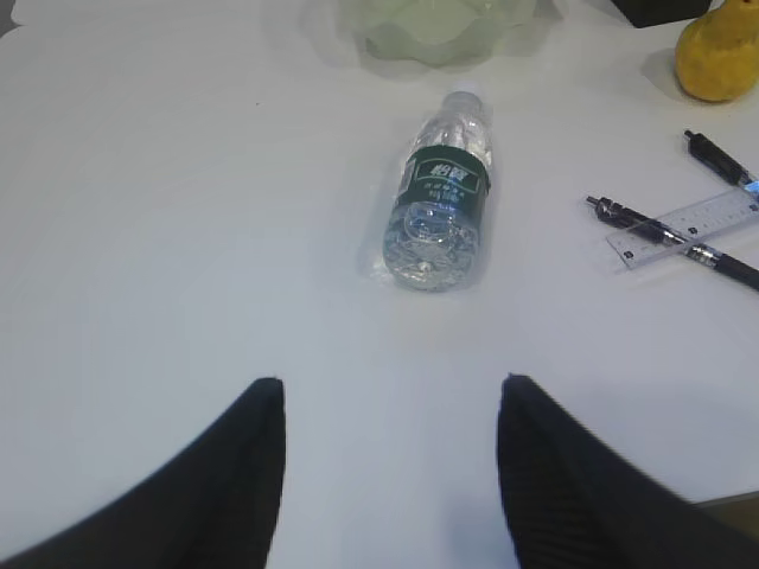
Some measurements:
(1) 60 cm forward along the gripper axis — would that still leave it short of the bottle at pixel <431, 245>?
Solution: No
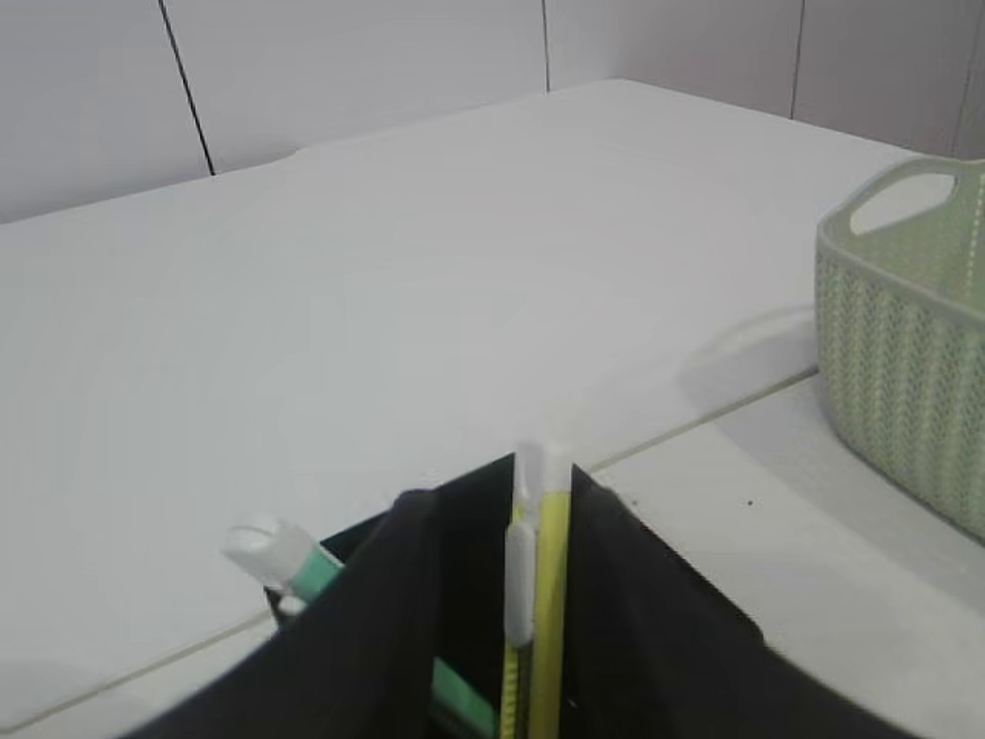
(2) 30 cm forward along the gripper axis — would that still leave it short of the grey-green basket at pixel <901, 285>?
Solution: No
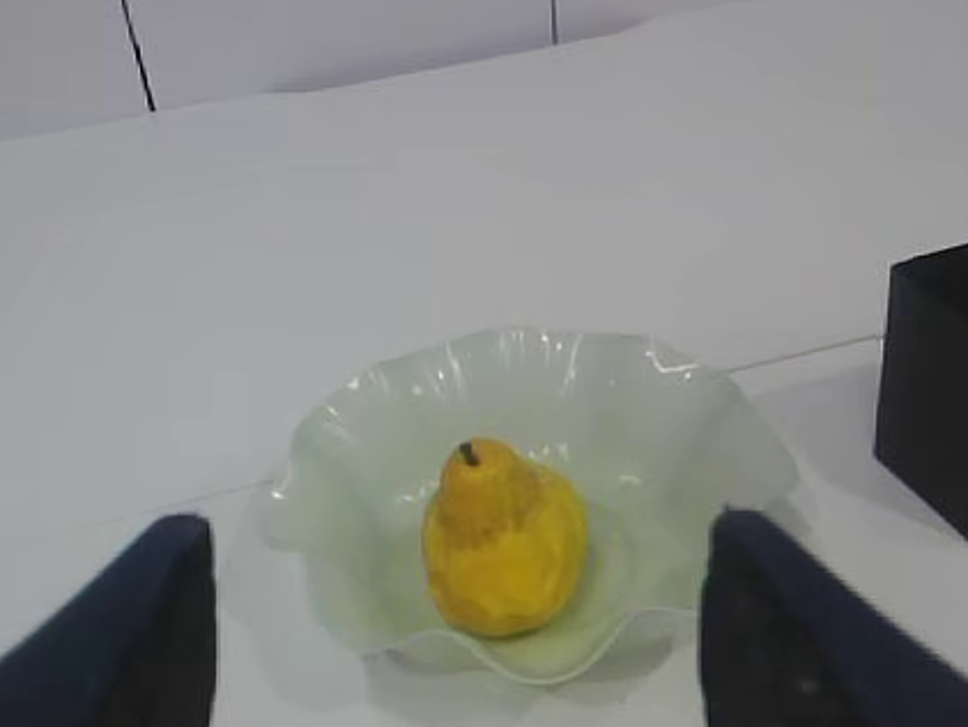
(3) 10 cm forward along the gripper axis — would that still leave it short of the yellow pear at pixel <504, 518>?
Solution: Yes
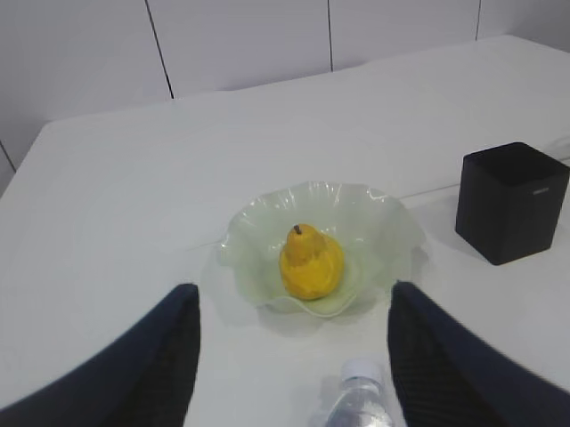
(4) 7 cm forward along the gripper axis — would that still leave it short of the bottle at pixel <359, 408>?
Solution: Yes
